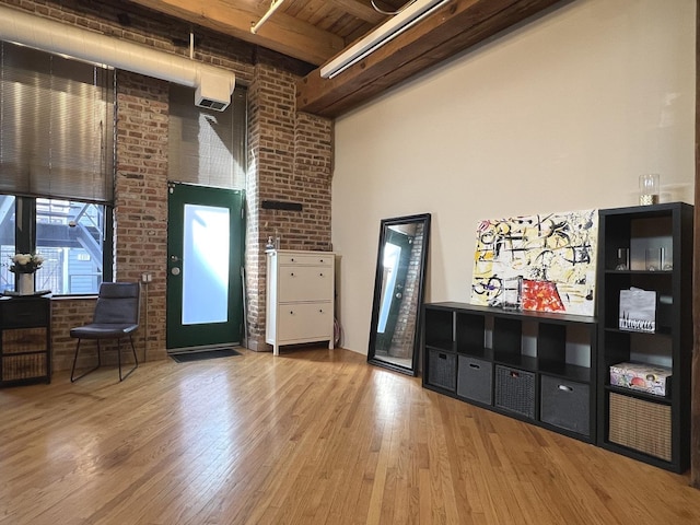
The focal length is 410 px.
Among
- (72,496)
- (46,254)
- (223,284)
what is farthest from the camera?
(223,284)

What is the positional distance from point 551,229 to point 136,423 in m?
3.33

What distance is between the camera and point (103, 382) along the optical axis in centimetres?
374

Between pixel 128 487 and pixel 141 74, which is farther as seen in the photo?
pixel 141 74

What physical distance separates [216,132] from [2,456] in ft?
13.2

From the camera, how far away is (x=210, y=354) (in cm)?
488

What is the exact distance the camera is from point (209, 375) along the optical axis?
4000 mm

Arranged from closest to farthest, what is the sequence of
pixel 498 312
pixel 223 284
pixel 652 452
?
pixel 652 452 < pixel 498 312 < pixel 223 284

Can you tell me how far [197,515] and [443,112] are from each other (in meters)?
3.84

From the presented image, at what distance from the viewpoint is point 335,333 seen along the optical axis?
5.32 meters

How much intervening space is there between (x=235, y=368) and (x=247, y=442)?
1863mm

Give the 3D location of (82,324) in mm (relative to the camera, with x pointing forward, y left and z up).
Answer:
(4258, 2790, -645)

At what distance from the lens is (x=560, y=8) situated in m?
3.16

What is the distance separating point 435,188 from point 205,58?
321 cm

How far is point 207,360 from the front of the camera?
182 inches

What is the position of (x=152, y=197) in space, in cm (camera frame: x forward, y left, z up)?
(465, 225, 74)

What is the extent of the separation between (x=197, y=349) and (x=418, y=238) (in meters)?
3.06

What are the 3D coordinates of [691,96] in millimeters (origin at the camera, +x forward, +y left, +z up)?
(2510, -2102, 1019)

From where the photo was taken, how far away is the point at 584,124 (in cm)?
302

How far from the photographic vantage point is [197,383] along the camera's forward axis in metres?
3.75

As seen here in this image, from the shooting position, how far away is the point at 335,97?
16.2ft

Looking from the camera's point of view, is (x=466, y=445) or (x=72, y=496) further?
(x=466, y=445)

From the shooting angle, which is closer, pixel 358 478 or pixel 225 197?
pixel 358 478
